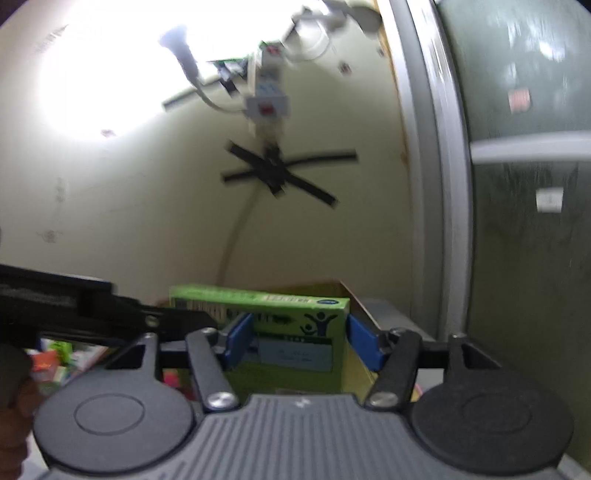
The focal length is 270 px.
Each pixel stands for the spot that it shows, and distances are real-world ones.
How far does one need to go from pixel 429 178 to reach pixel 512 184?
19.1 cm

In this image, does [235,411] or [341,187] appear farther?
[341,187]

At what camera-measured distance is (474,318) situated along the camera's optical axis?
441 millimetres

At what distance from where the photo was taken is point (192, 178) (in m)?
0.423

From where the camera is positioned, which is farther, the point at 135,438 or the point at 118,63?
the point at 118,63

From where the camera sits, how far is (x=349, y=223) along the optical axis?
503 millimetres

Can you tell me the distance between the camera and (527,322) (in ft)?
1.038

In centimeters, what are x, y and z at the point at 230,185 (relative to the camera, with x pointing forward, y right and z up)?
(44.1, -12.2, 11.7)

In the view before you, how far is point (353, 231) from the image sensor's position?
50.8 centimetres

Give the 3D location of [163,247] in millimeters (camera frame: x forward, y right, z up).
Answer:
(433, -242, 14)

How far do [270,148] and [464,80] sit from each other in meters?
0.371

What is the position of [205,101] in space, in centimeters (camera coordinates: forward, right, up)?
(39.8, -16.7, 26.3)

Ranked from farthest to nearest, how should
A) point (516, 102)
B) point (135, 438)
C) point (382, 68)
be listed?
point (382, 68) → point (516, 102) → point (135, 438)

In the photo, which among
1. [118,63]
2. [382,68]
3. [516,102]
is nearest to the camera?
[516,102]

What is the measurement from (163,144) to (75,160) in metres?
0.190

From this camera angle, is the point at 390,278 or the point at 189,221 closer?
the point at 189,221

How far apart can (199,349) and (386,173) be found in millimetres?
499

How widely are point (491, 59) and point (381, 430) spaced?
504mm

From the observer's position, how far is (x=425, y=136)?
1.559 feet

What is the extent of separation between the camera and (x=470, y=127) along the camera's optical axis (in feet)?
1.234

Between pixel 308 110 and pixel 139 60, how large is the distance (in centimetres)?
34.5

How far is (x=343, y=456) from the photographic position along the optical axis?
4.0 cm

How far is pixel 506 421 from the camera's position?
3.9cm
